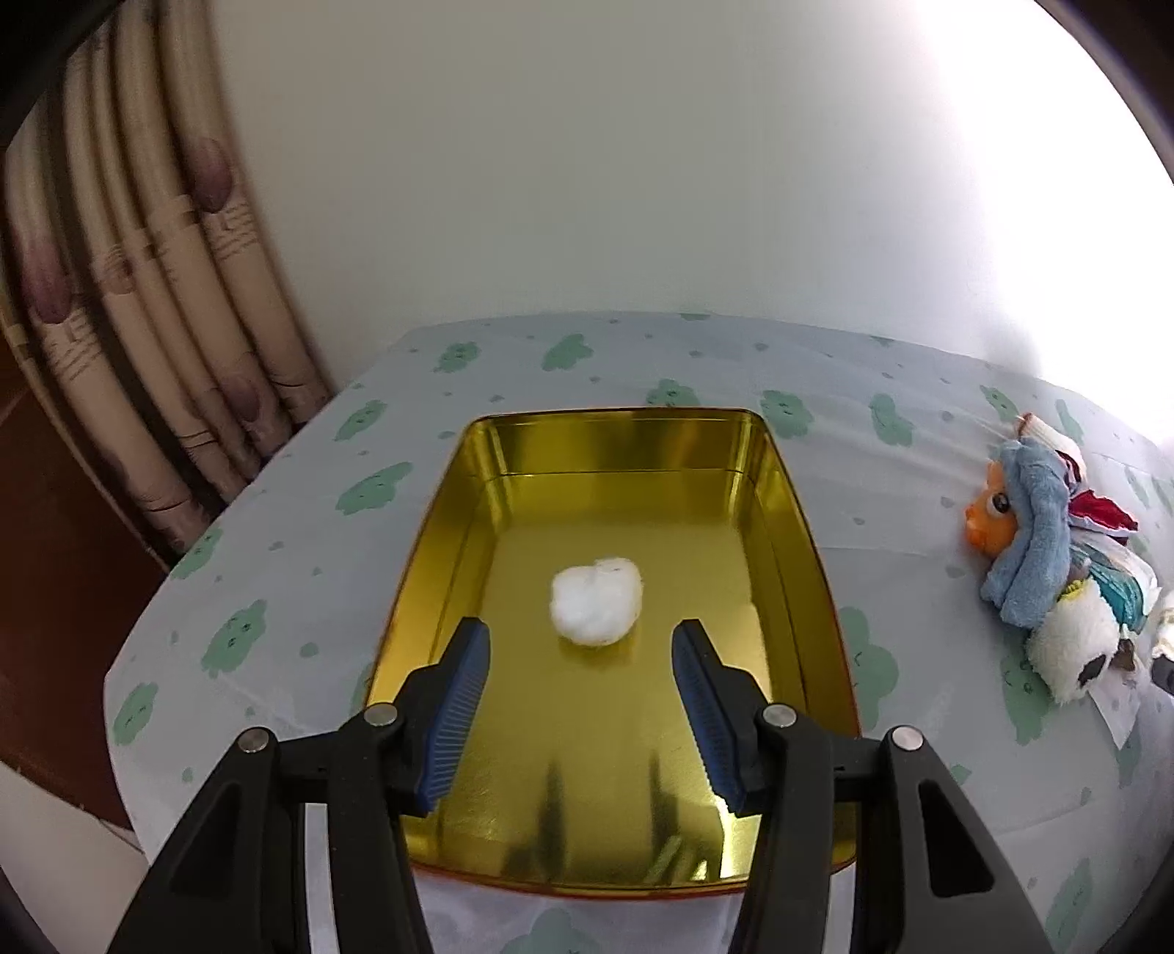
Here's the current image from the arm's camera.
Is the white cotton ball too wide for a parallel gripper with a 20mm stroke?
Yes
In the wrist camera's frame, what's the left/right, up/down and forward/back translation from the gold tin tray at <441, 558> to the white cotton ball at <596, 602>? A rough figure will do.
Right: 77mm; down: 15mm; back: 30mm
